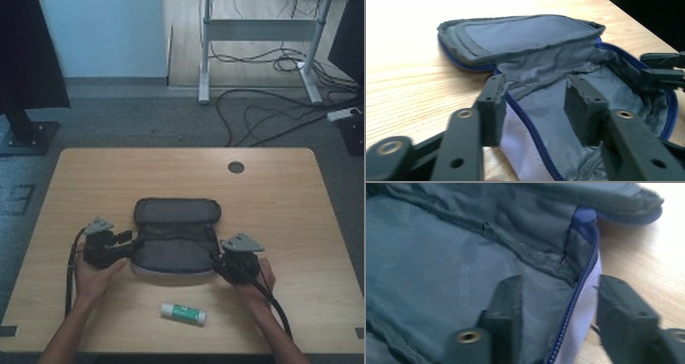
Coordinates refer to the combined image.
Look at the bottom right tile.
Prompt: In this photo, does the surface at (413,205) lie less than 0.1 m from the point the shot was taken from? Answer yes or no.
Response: no

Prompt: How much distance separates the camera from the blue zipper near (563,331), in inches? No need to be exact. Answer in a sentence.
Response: The blue zipper near (563,331) lies at roughly 3 in from the camera.

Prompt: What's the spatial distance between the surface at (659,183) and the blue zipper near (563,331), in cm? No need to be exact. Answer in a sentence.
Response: The segment joining the surface at (659,183) and the blue zipper near (563,331) has a length of 23 cm.

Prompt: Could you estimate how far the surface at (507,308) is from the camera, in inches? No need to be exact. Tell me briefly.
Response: The surface at (507,308) is at a depth of 3 in.

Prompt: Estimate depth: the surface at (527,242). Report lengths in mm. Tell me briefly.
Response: The surface at (527,242) sits 174 mm from the camera.

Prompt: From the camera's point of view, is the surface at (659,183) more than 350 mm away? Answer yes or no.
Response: no

